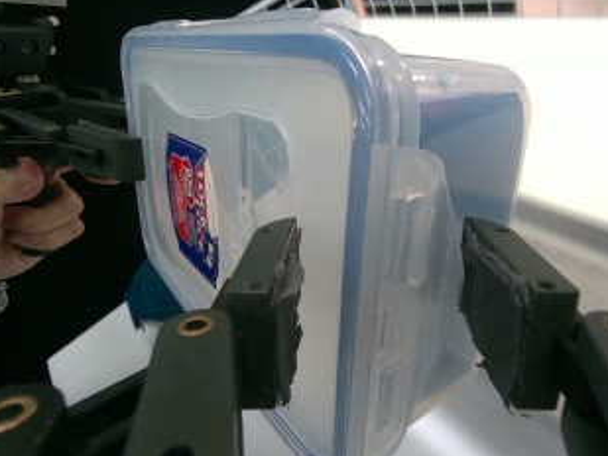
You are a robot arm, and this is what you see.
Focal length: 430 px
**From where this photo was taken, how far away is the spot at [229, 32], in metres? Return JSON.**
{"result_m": 0.127}

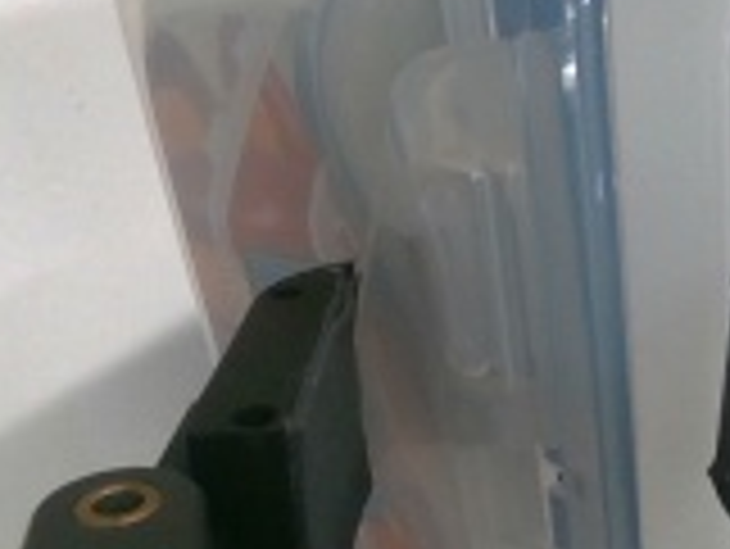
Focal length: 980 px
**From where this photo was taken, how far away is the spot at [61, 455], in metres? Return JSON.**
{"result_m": 0.157}

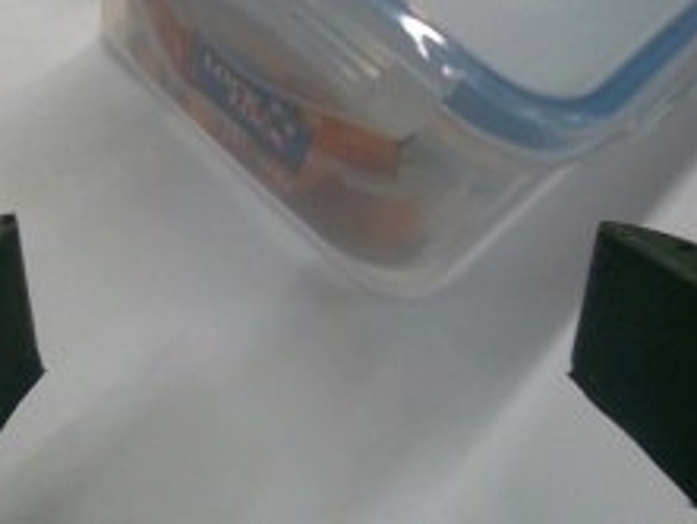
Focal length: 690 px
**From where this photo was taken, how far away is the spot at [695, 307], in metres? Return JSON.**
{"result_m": 0.082}

